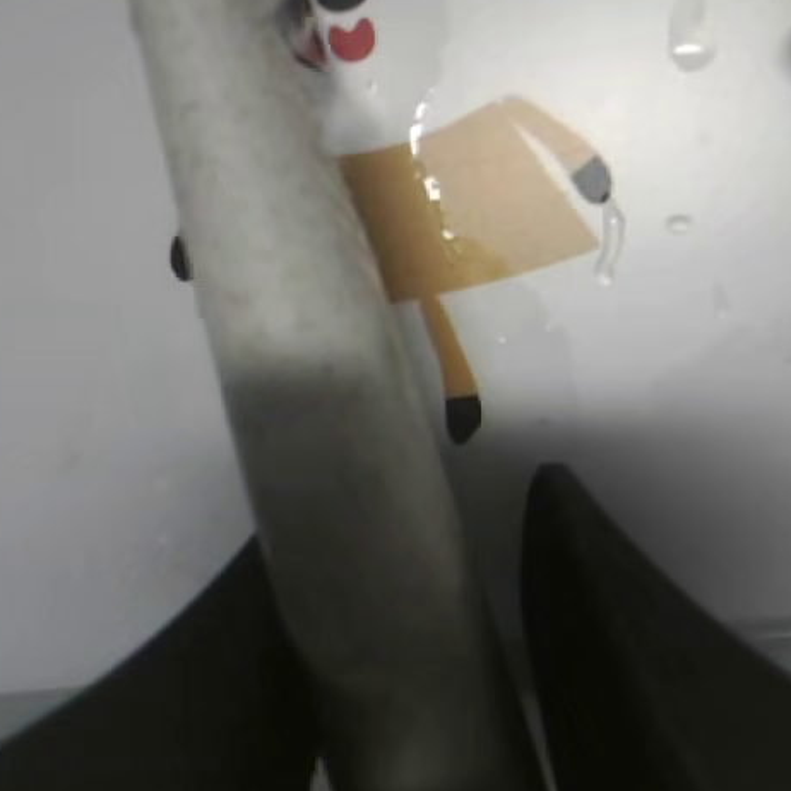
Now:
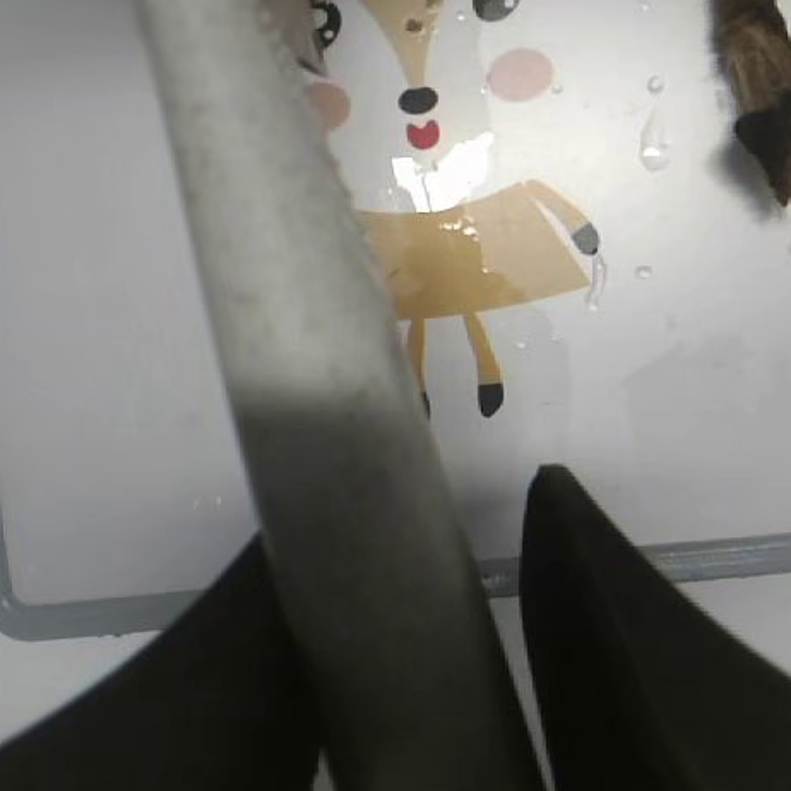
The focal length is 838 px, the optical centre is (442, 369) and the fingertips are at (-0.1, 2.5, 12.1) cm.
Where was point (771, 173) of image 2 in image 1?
out of view
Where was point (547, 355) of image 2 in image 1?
[540, 352]
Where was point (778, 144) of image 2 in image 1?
out of view
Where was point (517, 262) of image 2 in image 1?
[494, 220]
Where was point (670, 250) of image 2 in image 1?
[719, 190]
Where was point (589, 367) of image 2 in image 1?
[603, 367]
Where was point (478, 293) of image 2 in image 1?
[439, 267]
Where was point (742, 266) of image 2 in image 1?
out of view
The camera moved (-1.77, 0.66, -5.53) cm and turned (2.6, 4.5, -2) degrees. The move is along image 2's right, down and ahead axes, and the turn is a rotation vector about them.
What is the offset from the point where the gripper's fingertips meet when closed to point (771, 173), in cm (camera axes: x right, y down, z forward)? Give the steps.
In image 1: out of view, so can't triangulate
Depth: about 16.4 cm
Right of the camera = (x - centre x) * depth / focal length = (771 - 442) * 16.4 / 838 = 6.4 cm
Down from the camera = (y - centre y) * depth / focal length = (173 - 369) * 16.4 / 838 = -3.8 cm
Offset = (right, down, depth) - fingertips = (6.4, -3.8, 16.4) - (-0.1, 2.5, 12.1) = (6.5, -6.3, 4.3) cm
Between the fingers? no
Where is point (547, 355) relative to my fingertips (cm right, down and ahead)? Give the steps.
In image 1: (540, 352)
Lens distortion: small
With the camera's turn undone = (540, 352) rotated by (-2.6, -4.5, 2) degrees = (474, 392)
Disparity in x = 474 - 547 = -73 px
Pixels from centre = 474 - 442 = 32 px
Depth = (focal length * move right - pixels from centre * move ahead) / disparity = (838 * (-1.77) - 32 * (-5.53)) / (-73) = (-1483.26 - (-176.96)) / (-73) = -1306.3 / (-73) = 17.9 cm
Right of the camera = (x - centre x) * depth / focal length = (547 - 442) * 17.9 / 838 = 2.2 cm
Down from the camera = (y - centre y) * depth / focal length = (355 - 369) * 17.9 / 838 = -0.3 cm
Offset = (right, down, depth) - fingertips = (2.2, -0.3, 17.9) - (-0.1, 2.5, 12.1) = (2.3, -2.8, 5.8) cm
Between the fingers? no
